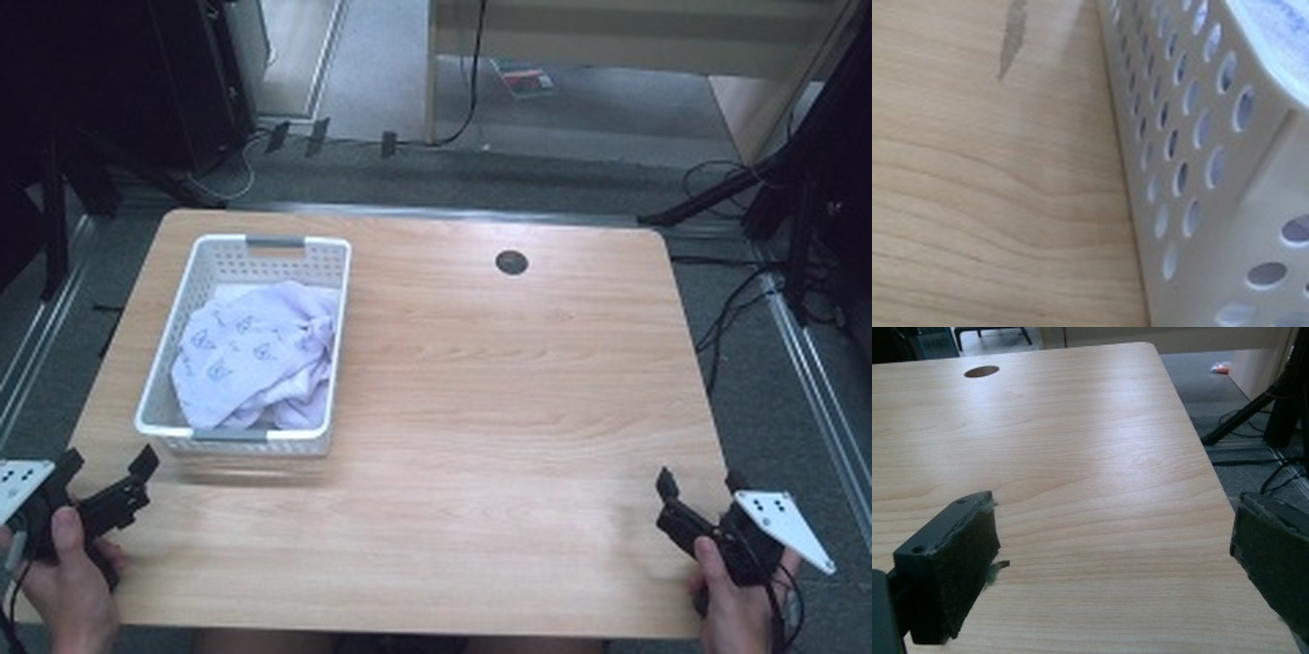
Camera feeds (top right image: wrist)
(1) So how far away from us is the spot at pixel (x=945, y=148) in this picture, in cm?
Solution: Roughly 19.2 cm
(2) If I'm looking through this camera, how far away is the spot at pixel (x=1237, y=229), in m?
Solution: Roughly 0.124 m
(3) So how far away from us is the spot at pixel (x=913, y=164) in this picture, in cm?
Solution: Roughly 18.0 cm
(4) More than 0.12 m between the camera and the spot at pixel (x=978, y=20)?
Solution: Yes
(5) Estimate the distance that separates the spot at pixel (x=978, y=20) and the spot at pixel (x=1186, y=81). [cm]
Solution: Roughly 14.8 cm
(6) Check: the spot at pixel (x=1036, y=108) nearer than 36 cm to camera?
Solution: Yes
